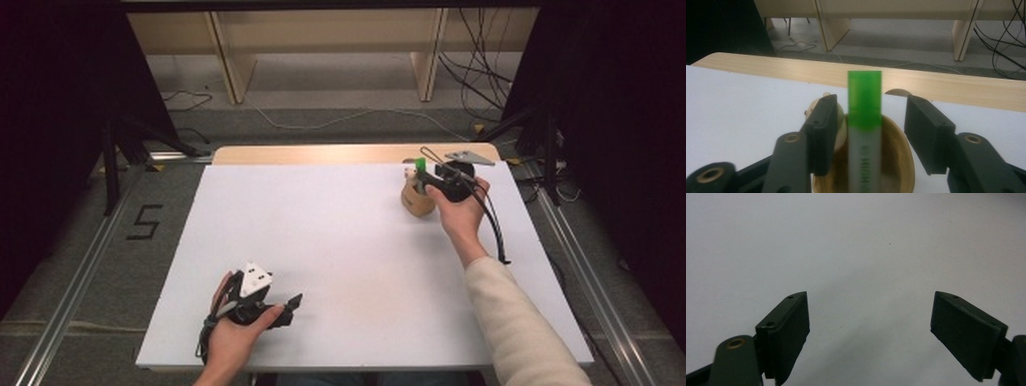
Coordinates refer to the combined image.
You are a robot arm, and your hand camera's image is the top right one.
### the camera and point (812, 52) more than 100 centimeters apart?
yep

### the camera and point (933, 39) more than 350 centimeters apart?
nope

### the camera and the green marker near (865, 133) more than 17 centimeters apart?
nope

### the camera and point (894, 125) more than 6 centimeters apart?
yep

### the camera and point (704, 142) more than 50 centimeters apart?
nope

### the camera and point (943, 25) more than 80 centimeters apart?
yep

